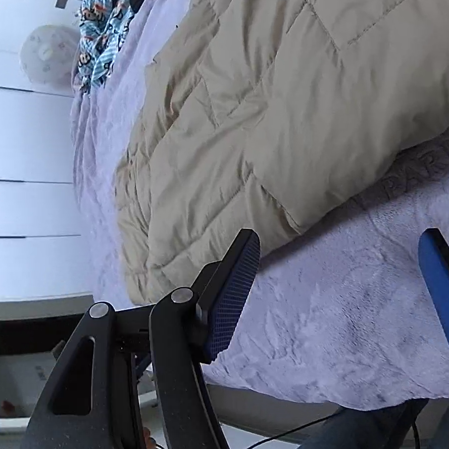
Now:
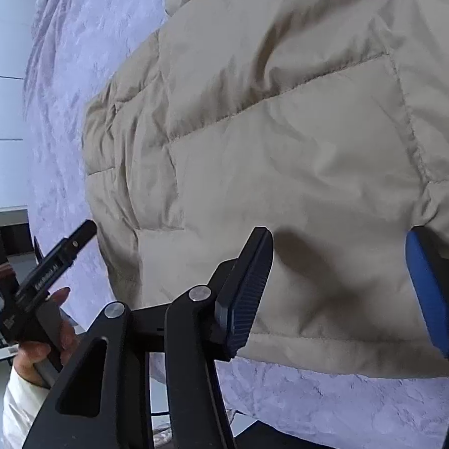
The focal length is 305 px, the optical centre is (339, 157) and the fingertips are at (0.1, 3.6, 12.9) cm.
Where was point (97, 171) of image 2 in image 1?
[124, 207]
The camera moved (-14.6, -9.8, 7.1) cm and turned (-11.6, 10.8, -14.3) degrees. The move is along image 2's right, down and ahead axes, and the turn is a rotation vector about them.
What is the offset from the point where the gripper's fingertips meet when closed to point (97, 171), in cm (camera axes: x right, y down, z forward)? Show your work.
In image 1: (124, 207)
Lens distortion: too large to triangulate
Depth by eye ≈ 23.5 cm
Right of the camera ≈ -24.3 cm
Down from the camera ≈ 1.4 cm
Offset = (right, down, depth) − fingertips = (-24.3, 1.4, 23.5) − (0.1, 3.6, 12.9) = (-24.4, -2.2, 10.6) cm
Would the fingertips close on that exact spot? no
